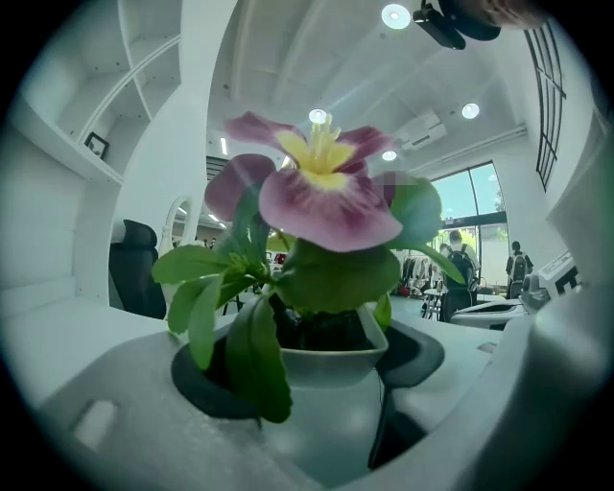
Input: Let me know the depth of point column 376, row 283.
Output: 0.07m.
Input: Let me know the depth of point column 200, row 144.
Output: 1.34m.
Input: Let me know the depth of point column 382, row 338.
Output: 0.07m.
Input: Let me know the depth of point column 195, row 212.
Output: 1.79m.
